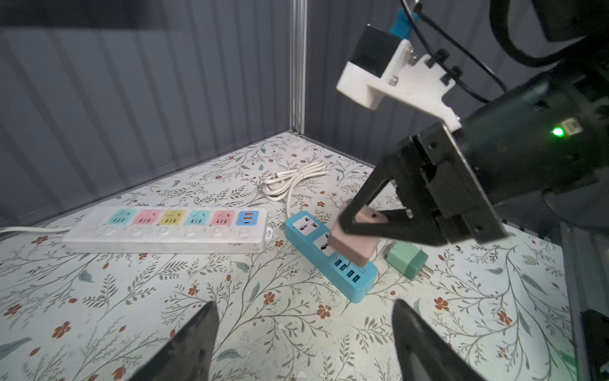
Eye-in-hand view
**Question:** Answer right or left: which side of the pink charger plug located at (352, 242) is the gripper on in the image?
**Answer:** left

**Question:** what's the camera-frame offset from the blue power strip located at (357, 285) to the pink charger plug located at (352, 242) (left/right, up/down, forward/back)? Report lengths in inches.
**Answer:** 1.0 left, 2.8 up, 3.4 back

